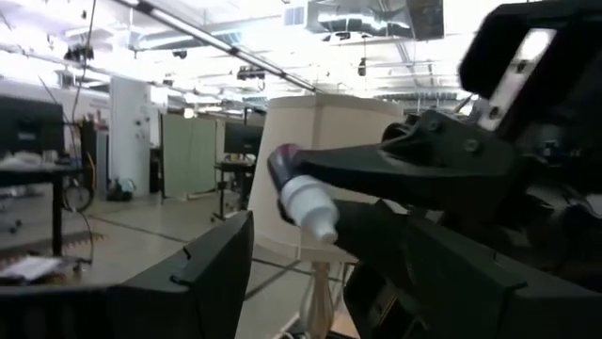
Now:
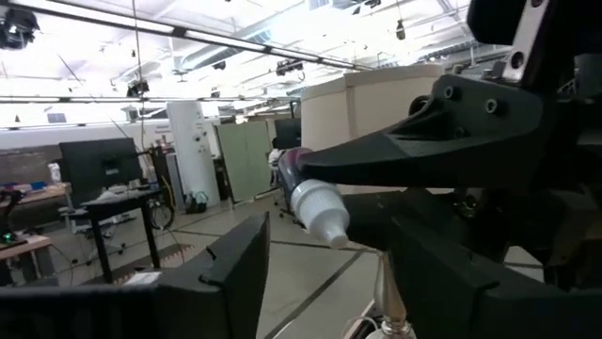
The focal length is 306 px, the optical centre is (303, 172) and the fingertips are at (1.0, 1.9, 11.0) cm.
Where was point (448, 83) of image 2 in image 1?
[433, 117]
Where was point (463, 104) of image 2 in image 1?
[444, 138]
